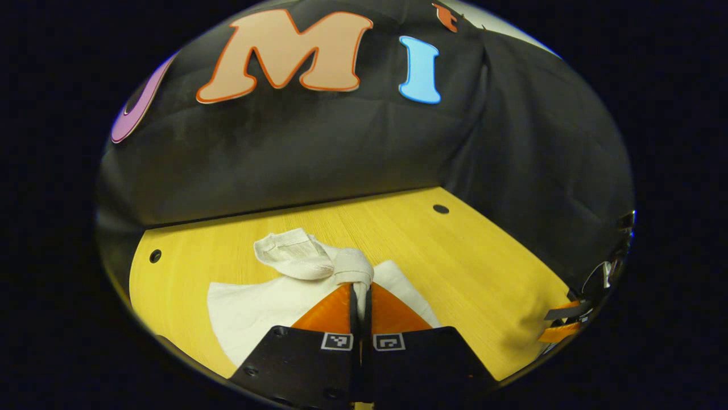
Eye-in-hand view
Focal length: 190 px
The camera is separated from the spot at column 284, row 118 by 0.300 m.
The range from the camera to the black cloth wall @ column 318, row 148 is 0.382 m.
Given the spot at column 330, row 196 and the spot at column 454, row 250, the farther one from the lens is the spot at column 330, row 196.
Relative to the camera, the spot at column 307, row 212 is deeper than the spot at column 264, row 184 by 0.071 m.
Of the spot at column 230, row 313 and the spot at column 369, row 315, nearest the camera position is the spot at column 369, row 315.
